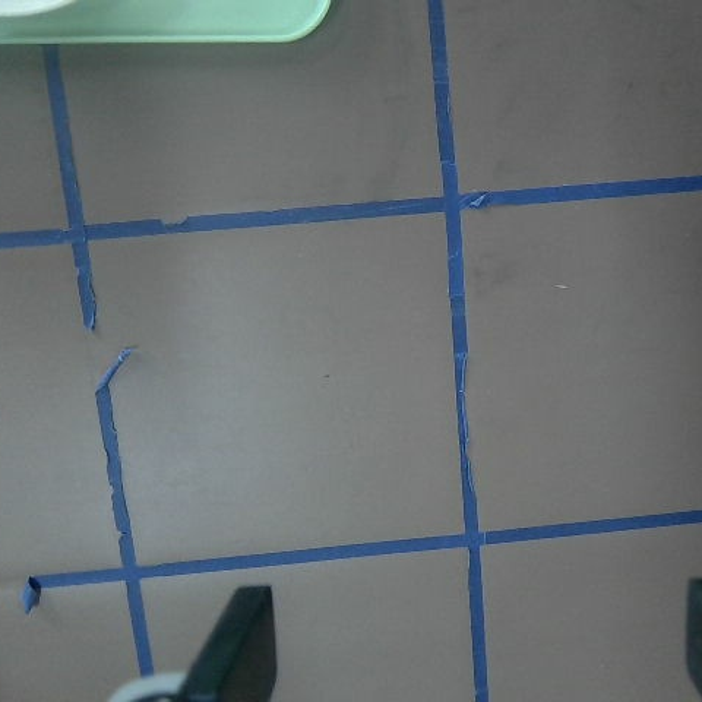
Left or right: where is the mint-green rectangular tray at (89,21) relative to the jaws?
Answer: left
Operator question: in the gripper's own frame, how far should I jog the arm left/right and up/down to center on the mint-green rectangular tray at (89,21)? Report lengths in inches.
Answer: 8.6 in left, 9.2 in up
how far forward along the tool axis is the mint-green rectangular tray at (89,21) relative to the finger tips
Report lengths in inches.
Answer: 10.9 in
